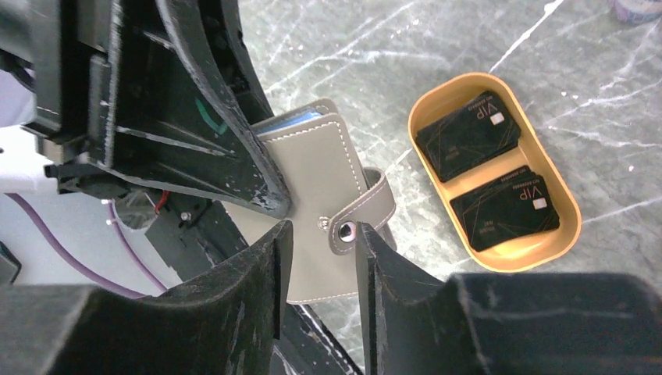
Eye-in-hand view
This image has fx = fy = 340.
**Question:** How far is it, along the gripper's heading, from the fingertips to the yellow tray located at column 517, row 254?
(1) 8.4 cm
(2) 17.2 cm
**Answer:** (1) 8.4 cm

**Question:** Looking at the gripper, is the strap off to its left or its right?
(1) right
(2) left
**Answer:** (1) right

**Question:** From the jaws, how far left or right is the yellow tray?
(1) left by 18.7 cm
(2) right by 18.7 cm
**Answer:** (2) right by 18.7 cm

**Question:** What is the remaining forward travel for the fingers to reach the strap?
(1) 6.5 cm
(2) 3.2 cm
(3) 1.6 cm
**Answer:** (3) 1.6 cm

